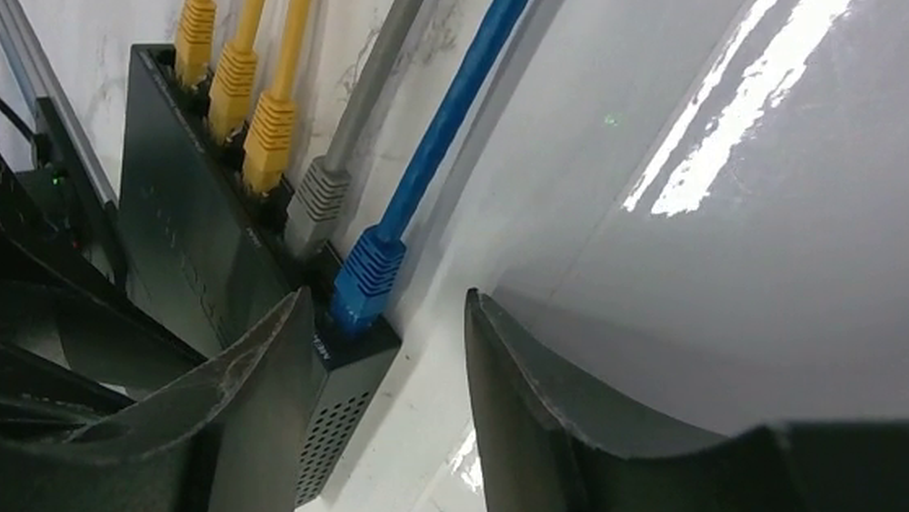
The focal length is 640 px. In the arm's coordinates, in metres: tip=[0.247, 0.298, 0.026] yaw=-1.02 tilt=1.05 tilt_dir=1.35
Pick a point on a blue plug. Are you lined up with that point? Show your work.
Blue plug: at (367, 281)
Where the gripper would land if lowered straight down: (448, 291)
Offset right in the image ≈ -0.013 m
Offset up in the image ≈ 0.003 m
Image right, in the arm's axes = (cos(yaw), sin(yaw)) = (cos(-1.02), sin(-1.02)) = (0.523, -0.852)
Image up, in the arm's axes = (-sin(yaw), cos(yaw)) = (0.852, 0.523)
Move = offset right · image right + offset up · image up = -0.013 · (0.523, -0.852) + 0.003 · (0.852, 0.523) = (-0.004, 0.013) m
Target = tip + move = (0.247, 0.298) + (-0.004, 0.013) = (0.243, 0.311) m
Distance to move = √((-0.004)² + 0.013²) = 0.014 m
Lined up (within 0.02 m)? 0.014 < 0.02, so yes
